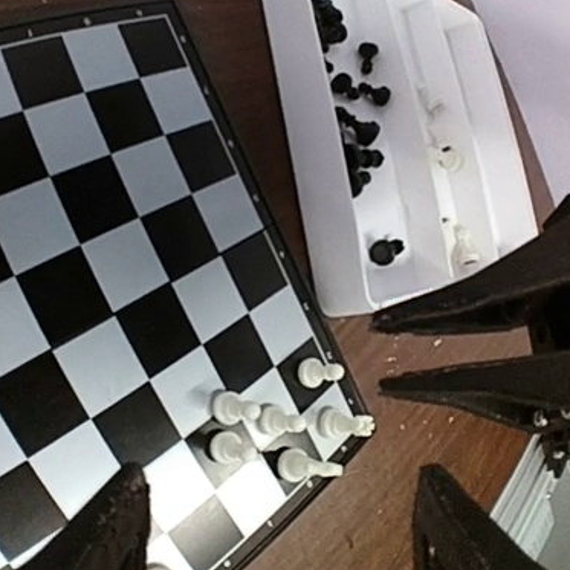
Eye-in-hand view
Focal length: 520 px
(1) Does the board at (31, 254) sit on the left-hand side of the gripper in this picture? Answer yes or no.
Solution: Yes.
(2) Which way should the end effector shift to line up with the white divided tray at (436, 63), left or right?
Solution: Right.
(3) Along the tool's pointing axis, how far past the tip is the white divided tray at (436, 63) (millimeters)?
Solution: 398 mm.
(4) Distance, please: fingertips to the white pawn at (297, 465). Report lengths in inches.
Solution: 6 in.
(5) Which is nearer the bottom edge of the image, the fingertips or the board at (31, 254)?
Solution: The fingertips.
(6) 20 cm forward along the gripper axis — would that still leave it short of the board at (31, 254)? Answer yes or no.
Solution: No.
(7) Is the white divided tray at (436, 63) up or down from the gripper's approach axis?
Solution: Up.
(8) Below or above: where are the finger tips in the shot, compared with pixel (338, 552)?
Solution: Above.
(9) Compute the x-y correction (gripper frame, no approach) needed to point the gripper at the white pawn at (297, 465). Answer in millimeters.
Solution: Right 7 mm; down 123 mm.
